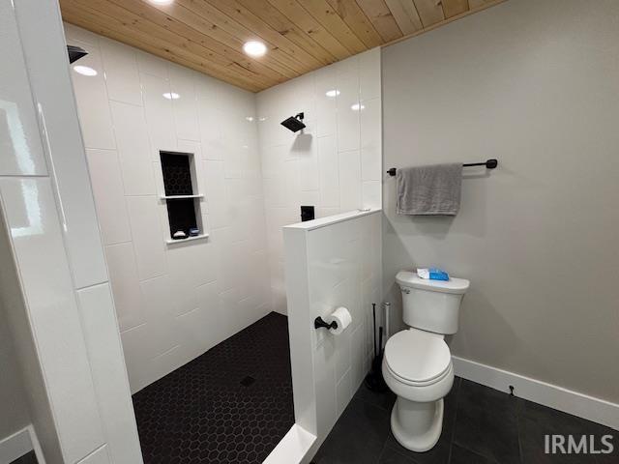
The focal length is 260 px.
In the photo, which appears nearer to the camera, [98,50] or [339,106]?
[98,50]

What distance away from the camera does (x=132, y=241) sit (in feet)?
5.65

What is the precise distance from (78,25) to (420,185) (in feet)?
7.26

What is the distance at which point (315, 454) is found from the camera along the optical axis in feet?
4.49

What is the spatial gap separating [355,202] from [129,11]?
5.77 feet

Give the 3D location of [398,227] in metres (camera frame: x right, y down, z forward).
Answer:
(0.67, -0.03, 1.93)

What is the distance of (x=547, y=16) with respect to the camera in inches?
52.7

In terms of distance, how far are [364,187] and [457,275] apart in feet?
3.02

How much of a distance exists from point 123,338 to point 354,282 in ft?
5.21

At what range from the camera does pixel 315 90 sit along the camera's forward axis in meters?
2.12

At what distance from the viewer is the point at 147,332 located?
1822mm

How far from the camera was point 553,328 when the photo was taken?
5.02 ft

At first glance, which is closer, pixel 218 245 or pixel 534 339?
pixel 534 339

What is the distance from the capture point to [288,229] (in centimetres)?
124

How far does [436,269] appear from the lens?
5.91 feet

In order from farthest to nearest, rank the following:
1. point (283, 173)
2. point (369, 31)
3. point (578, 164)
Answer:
point (283, 173) → point (369, 31) → point (578, 164)

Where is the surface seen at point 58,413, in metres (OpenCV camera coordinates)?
(-0.47, 0.34, 0.48)

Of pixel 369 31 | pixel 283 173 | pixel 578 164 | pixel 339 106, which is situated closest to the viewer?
pixel 578 164

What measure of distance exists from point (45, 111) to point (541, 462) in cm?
227

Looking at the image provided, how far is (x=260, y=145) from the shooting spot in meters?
2.59

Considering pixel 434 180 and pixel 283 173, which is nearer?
pixel 434 180

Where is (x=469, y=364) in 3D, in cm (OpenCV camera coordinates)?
(113, 94, 181)

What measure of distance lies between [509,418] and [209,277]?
226 cm
